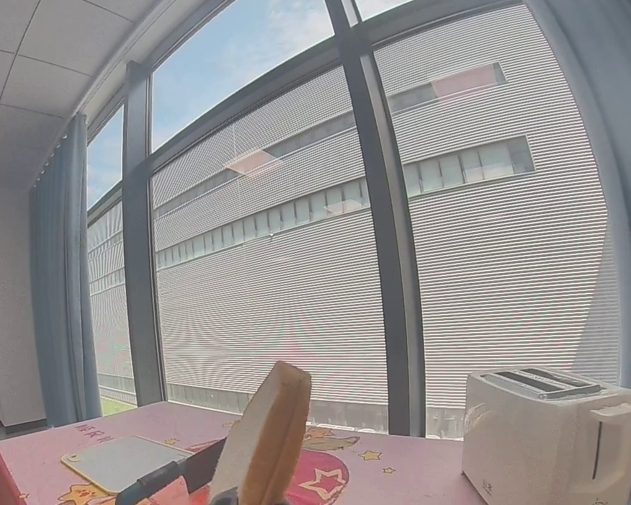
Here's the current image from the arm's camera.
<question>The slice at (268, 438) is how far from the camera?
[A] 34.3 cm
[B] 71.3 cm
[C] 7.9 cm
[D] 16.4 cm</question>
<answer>C</answer>
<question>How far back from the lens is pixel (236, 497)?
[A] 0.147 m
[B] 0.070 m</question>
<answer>B</answer>
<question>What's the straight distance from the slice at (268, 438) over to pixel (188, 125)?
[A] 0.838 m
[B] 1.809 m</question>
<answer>B</answer>
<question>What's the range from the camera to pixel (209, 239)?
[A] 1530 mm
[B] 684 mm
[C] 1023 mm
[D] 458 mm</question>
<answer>A</answer>
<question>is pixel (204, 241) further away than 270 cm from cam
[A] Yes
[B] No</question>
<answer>B</answer>
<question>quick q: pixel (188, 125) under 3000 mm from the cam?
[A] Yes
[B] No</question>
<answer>A</answer>
